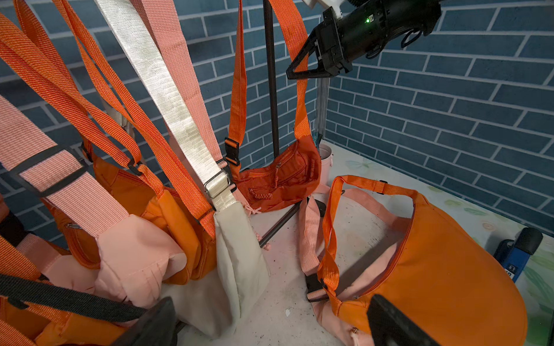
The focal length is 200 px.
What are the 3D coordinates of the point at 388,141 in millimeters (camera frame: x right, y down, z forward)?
(387, -98, 707)

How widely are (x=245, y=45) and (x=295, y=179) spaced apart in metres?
0.37

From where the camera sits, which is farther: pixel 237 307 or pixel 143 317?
pixel 237 307

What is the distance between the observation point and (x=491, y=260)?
335mm

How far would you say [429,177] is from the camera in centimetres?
65.3

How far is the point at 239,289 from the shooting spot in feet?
0.87

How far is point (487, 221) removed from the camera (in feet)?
1.63

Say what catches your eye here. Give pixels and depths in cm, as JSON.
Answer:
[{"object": "pink bag", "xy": [377, 271], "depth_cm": 34.2}]

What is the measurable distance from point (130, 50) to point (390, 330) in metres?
0.28

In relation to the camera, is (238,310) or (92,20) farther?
(92,20)

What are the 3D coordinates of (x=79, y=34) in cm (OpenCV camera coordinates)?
(-19.5, -12.8, 19.9)

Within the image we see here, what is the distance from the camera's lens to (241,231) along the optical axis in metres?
0.27

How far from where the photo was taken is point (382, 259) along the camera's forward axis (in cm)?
36.2

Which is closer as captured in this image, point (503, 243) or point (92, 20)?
point (92, 20)

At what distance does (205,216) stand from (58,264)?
25.3 centimetres

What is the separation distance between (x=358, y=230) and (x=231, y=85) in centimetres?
50.0

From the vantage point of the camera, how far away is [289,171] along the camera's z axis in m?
0.49

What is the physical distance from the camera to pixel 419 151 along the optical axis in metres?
0.64
